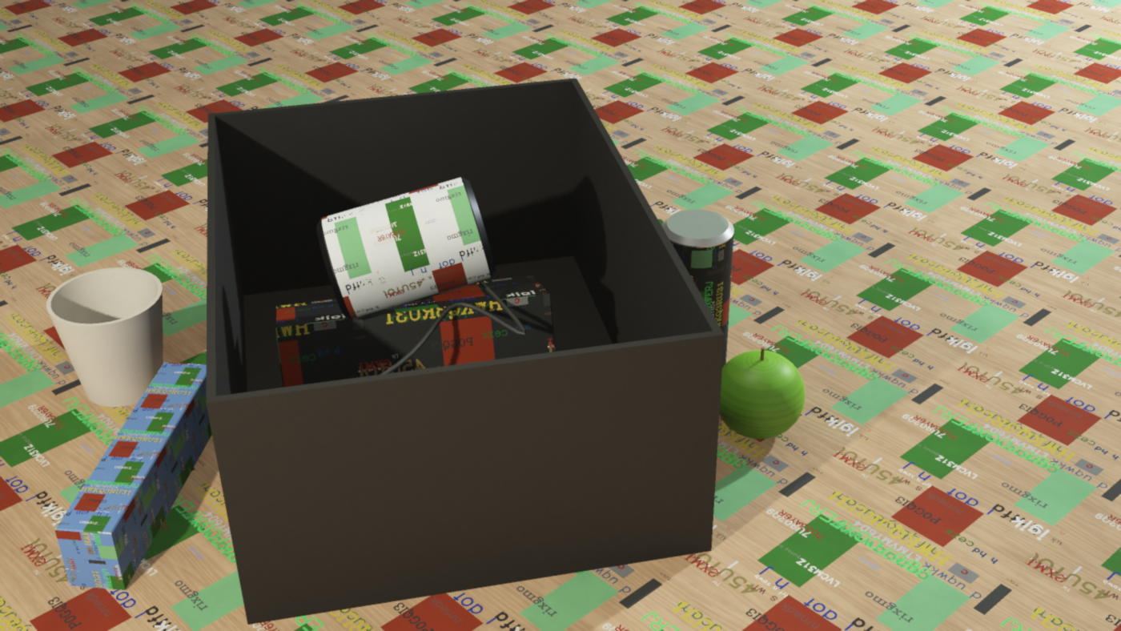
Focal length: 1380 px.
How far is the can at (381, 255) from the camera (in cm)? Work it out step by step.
True span ≈ 10.8 cm
Edges: (327, 271), (483, 226)
Span in pixels = sqrt((483 - 327)^2 + (271 - 226)^2) = 162 px
Depth = focal length * true span / span in pixels = 1380 * 10.8 / 162 = 92.0 cm
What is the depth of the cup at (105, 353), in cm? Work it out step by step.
True span ≈ 10.7 cm
Edges: (104, 269), (106, 406)
Span in pixels = sqrt((106 - 104)^2 + (406 - 269)^2) = 137 px
Depth = focal length * true span / span in pixels = 1380 * 10.7 / 137 = 107.8 cm
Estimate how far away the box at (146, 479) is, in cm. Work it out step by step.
True span ≈ 5.9 cm
Edges: (103, 455), (176, 496)
Span in pixels = sqrt((176 - 103)^2 + (496 - 455)^2) = 84 px
Depth = focal length * true span / span in pixels = 1380 * 5.9 / 84 = 96.9 cm
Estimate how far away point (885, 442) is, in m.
1.002
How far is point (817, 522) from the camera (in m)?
0.930
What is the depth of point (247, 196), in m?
1.135
